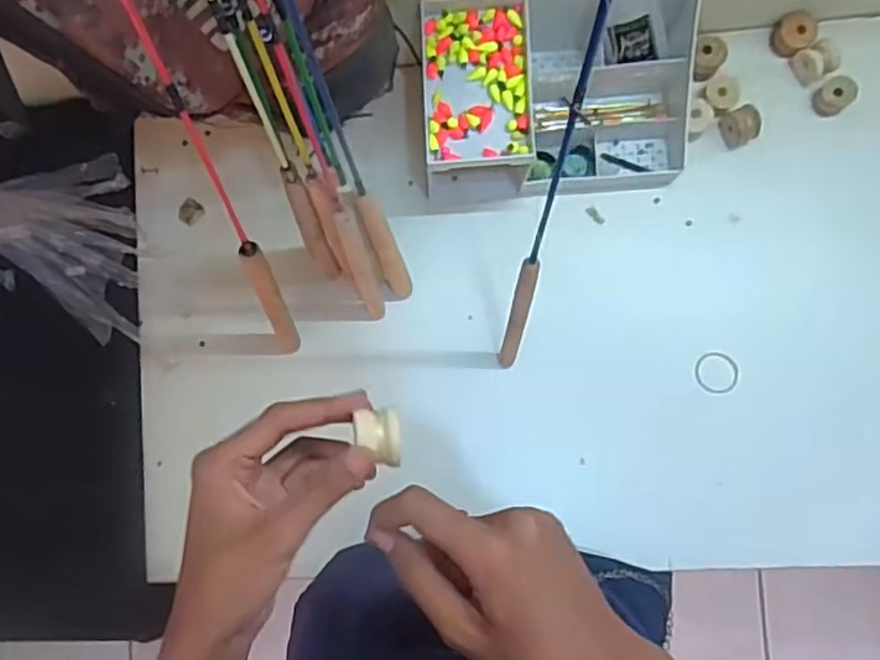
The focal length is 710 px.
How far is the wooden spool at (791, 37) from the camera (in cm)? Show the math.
Opposite edges: (770, 33), (818, 33)
Real size ≈ 4.4 cm
Apparent size = 818 − 770 = 48 px
Distance = focal length × real size / apparent size = 710 × 4.4 / 48 = 65.1 cm
